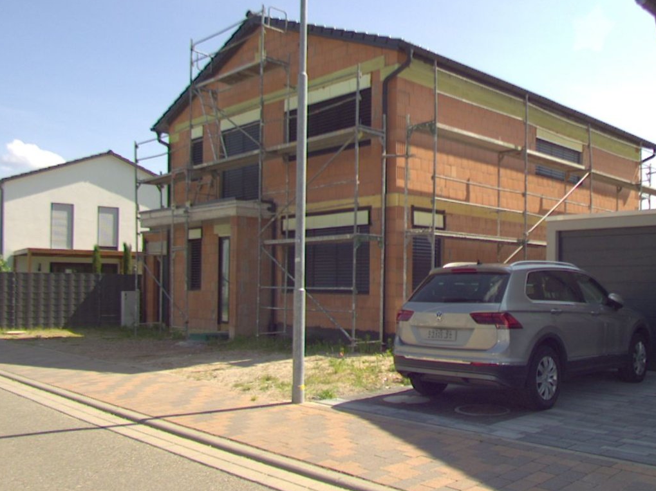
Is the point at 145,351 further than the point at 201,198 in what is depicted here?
No

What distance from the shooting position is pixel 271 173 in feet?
52.1

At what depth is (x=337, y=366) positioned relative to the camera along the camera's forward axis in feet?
33.7

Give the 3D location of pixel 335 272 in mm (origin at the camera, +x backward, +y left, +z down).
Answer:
(-14141, -202, 581)

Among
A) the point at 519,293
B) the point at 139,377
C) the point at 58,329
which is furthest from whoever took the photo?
the point at 58,329

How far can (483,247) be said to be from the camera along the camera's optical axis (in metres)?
14.4

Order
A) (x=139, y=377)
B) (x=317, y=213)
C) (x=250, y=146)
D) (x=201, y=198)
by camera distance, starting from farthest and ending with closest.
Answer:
(x=201, y=198)
(x=250, y=146)
(x=317, y=213)
(x=139, y=377)

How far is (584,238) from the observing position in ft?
35.2

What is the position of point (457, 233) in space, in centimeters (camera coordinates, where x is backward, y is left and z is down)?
(-1384, -284, -26)

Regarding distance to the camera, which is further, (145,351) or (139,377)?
(145,351)

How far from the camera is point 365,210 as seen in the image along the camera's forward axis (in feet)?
43.3

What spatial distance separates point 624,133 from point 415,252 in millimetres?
9307

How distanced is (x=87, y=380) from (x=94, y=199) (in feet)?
78.6

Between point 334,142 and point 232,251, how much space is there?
210 inches

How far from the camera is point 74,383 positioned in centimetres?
993

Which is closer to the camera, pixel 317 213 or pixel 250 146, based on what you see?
pixel 317 213

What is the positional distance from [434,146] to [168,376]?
6933mm

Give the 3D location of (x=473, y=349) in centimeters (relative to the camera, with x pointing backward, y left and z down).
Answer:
(-654, -152, 106)

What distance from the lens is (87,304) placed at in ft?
75.0

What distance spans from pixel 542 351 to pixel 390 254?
240 inches

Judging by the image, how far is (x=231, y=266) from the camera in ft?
49.9

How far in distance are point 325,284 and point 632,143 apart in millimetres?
11725

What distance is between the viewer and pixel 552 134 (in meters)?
14.8
